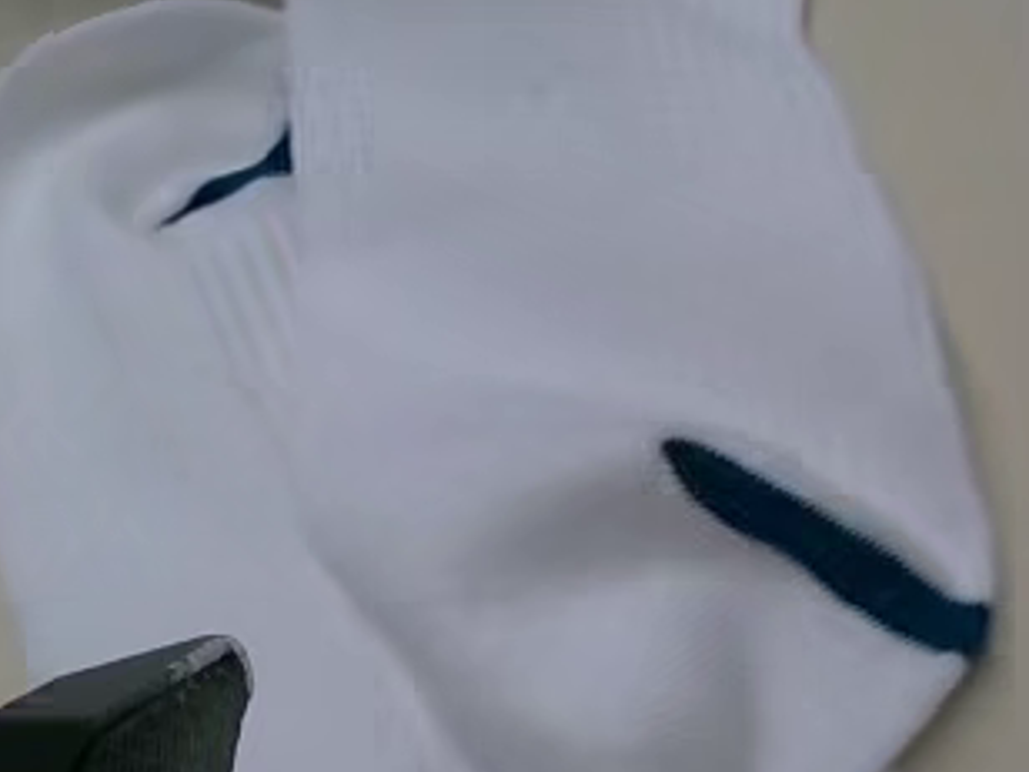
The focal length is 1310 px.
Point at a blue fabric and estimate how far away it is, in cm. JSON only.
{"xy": [763, 512], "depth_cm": 14.8}
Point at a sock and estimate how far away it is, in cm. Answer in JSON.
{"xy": [636, 472], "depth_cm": 14.7}
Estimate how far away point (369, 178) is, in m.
0.193
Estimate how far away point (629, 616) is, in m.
0.141
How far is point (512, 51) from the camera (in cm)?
20.5
